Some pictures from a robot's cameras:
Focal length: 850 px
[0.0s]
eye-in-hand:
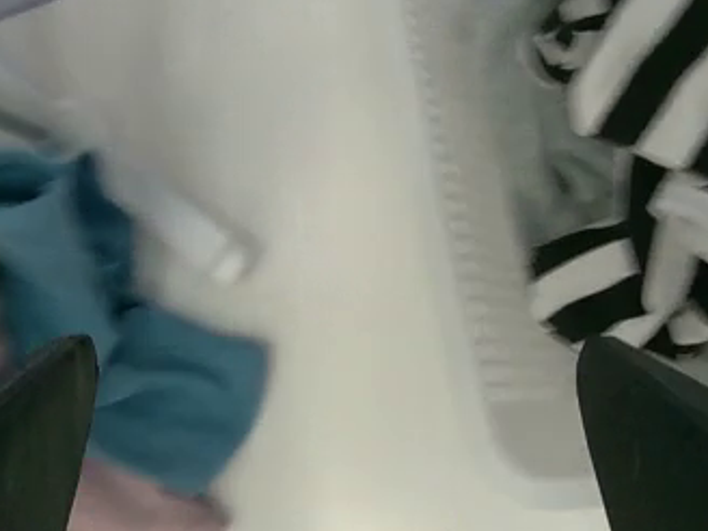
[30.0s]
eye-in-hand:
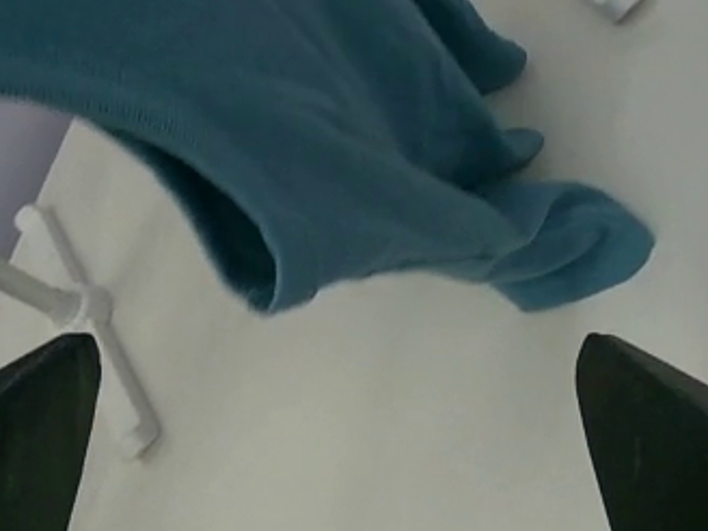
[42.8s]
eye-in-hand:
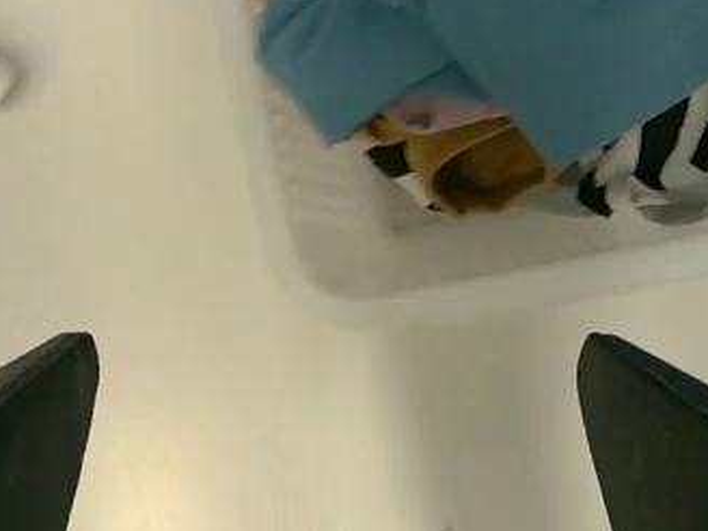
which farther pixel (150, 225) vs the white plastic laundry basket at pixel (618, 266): pixel (150, 225)
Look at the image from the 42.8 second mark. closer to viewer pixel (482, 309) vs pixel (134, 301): pixel (482, 309)
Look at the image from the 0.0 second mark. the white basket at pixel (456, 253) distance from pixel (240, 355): 17.4 centimeters
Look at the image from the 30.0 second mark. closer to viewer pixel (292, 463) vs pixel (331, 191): pixel (331, 191)
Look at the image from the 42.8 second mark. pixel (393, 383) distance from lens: 44.5 centimeters
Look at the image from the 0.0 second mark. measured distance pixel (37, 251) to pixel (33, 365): 34.5 centimeters
